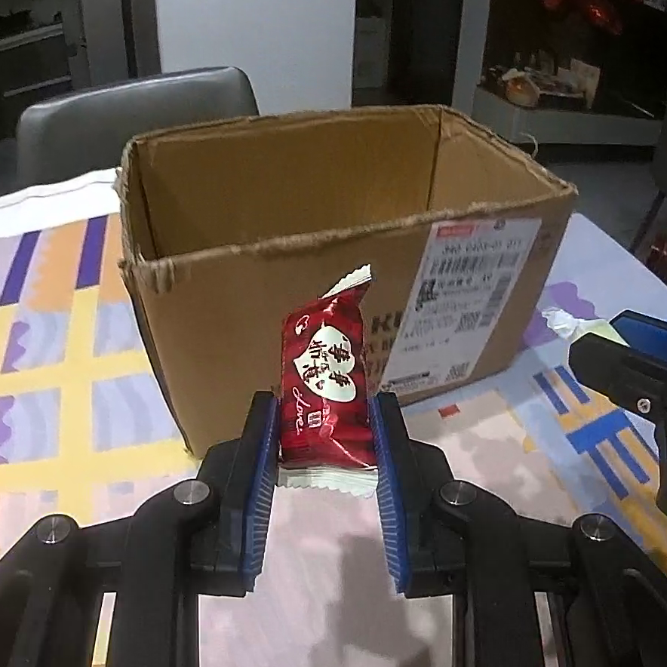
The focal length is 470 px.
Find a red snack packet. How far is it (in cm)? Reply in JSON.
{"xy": [327, 423], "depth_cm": 10.8}
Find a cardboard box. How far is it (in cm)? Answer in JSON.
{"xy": [243, 216], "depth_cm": 33.2}
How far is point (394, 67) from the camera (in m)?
3.328
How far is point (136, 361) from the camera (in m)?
0.328
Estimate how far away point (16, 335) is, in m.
0.342
